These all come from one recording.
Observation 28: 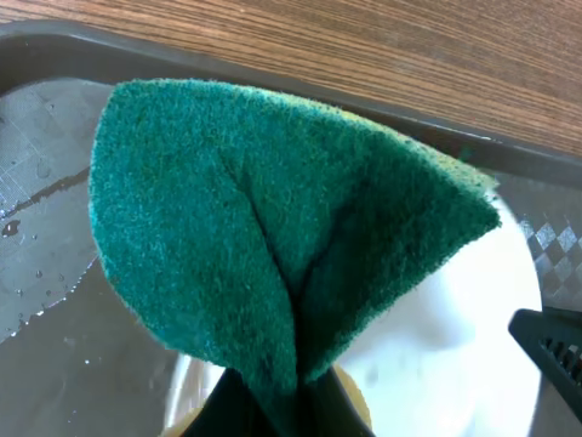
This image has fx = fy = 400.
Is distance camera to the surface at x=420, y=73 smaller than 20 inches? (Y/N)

Y

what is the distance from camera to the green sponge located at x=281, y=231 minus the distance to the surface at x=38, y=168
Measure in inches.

-2.6 inches

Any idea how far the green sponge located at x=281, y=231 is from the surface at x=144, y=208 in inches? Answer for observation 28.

1.1 inches

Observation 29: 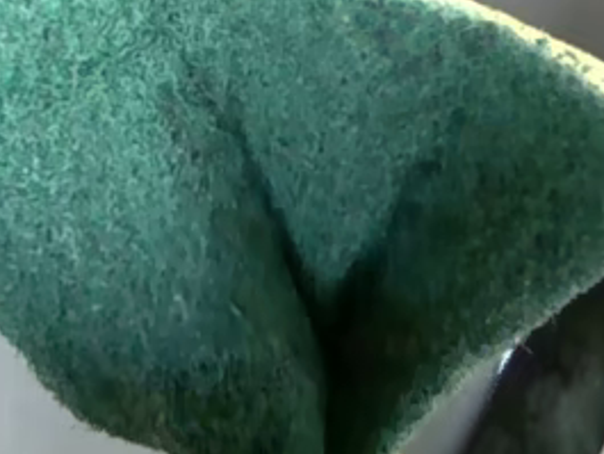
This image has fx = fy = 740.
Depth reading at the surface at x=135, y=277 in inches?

3.1 inches

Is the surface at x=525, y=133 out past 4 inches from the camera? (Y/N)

N

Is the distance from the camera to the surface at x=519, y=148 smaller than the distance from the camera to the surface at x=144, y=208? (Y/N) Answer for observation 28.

N

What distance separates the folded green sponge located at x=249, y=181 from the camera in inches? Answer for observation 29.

3.1 inches

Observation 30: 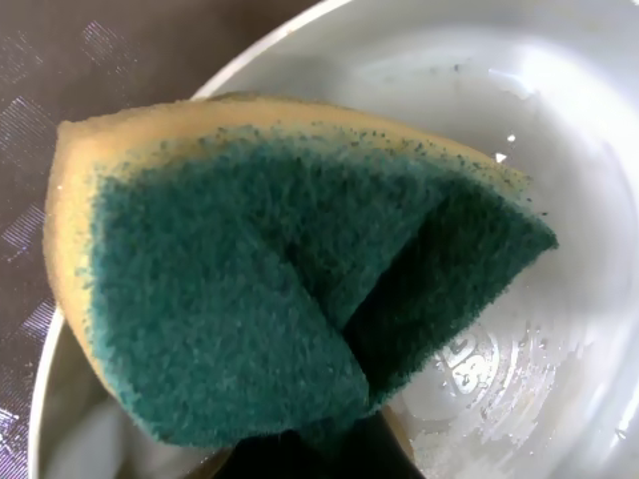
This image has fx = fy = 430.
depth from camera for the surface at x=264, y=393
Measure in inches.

2.5 inches

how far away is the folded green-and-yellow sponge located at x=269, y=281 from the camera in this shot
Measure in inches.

2.3 inches

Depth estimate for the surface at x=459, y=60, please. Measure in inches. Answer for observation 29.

2.9 inches

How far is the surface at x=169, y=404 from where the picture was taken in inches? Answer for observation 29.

3.0 inches

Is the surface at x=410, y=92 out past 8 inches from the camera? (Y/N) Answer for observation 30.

N

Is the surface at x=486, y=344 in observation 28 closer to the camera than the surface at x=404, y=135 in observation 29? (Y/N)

N

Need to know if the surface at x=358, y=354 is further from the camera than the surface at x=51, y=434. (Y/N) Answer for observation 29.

N

